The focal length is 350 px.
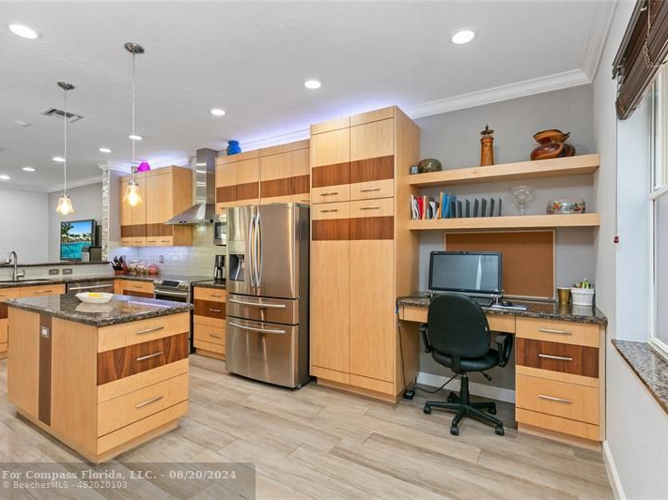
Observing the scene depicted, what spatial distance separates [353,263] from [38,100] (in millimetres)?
3483

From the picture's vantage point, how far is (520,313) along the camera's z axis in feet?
8.40

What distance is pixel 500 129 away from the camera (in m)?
3.24

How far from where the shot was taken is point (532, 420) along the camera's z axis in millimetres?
2518

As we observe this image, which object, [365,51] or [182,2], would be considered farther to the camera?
[365,51]

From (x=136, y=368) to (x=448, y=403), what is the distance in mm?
2335

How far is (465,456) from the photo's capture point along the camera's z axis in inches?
91.6

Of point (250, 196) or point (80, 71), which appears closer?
point (80, 71)

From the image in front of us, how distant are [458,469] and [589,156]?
2.35 m

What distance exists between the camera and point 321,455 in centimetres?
233

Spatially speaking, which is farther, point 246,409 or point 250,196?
point 250,196

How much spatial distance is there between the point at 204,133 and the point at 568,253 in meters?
4.15

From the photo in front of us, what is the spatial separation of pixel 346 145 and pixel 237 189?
1.77m

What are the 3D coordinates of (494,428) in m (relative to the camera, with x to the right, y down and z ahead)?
(1.20, 1.34, 2.67)

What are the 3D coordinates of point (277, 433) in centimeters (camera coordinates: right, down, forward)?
(-42, 136, 259)

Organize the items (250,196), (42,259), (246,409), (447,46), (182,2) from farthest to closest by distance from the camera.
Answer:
(42,259) → (250,196) → (246,409) → (447,46) → (182,2)

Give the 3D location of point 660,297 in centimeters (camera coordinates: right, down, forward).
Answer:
(162, 24, 179)

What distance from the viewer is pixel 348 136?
3320 millimetres

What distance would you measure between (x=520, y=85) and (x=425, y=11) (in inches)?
54.8

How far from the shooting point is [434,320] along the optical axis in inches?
105

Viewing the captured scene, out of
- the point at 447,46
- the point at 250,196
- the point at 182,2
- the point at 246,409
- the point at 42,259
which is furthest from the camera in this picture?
the point at 42,259

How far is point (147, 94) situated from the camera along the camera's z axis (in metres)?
3.27

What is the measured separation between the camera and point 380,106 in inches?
142
